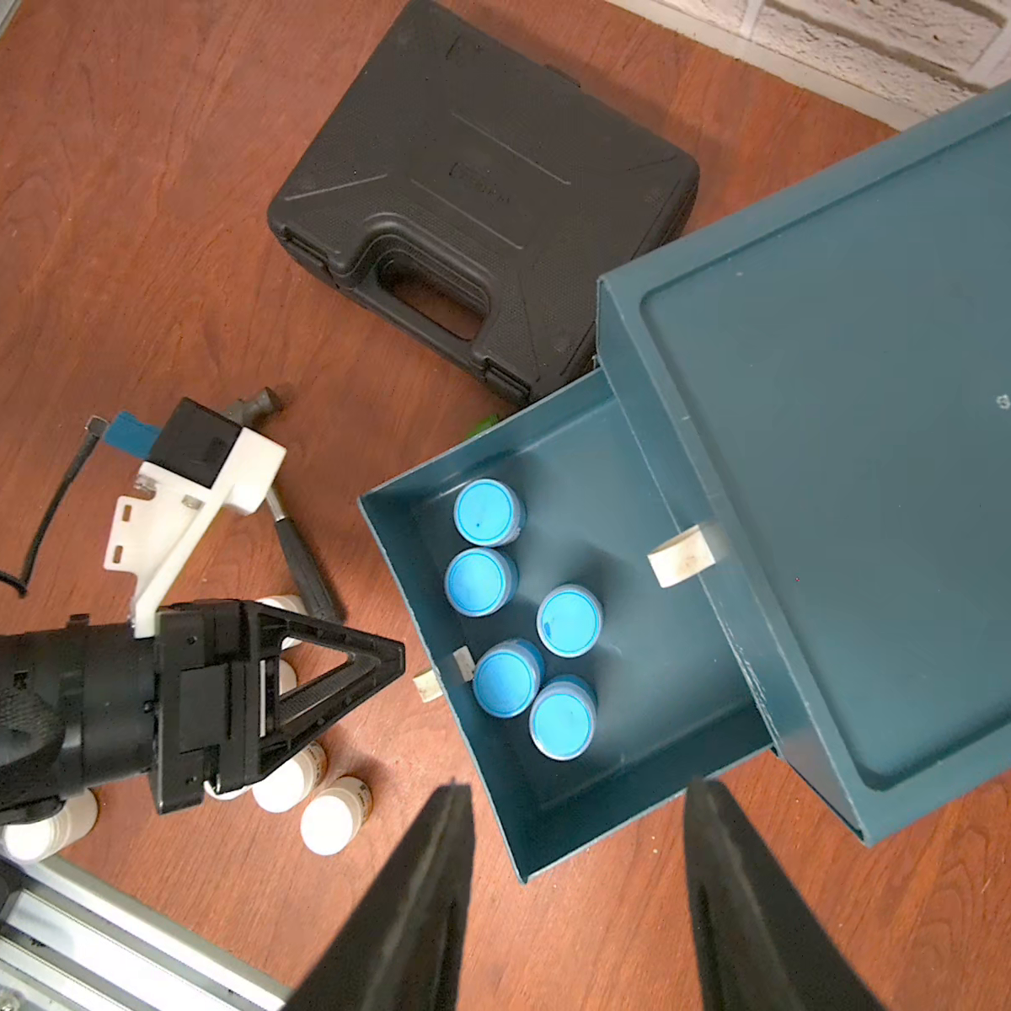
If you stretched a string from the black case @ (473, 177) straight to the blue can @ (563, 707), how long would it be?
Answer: About 304 millimetres.
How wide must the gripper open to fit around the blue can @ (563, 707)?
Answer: About 34 millimetres.
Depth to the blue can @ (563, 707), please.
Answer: About 289 millimetres.
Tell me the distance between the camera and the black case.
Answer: About 360 millimetres.
